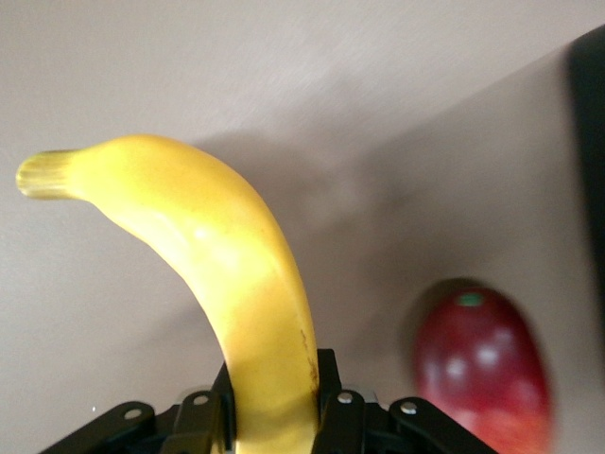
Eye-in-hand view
Operator: Is pixel x=332, y=319 set back farther from the camera than pixel x=258, y=36? (Y/N)
Robot: Y
